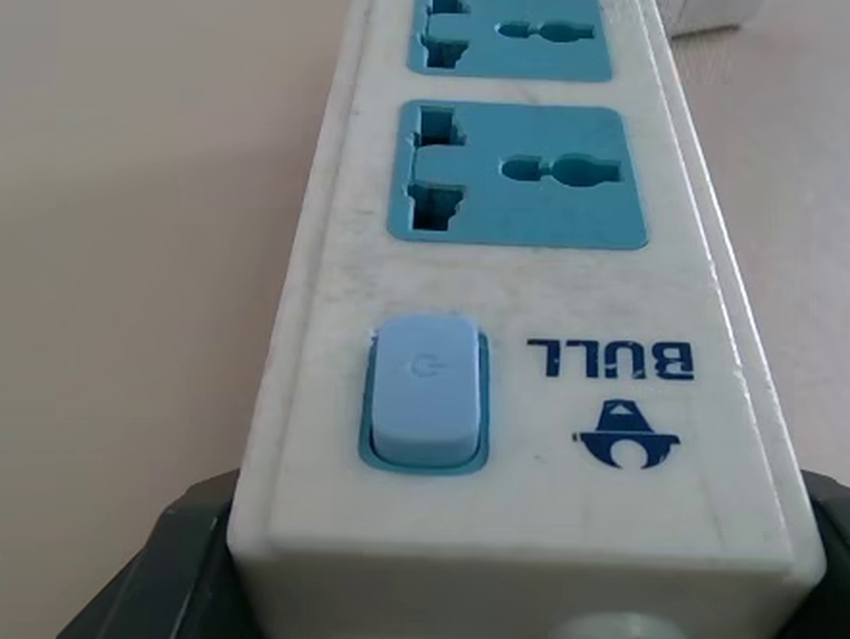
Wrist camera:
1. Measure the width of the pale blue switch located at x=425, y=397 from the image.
~11 millimeters
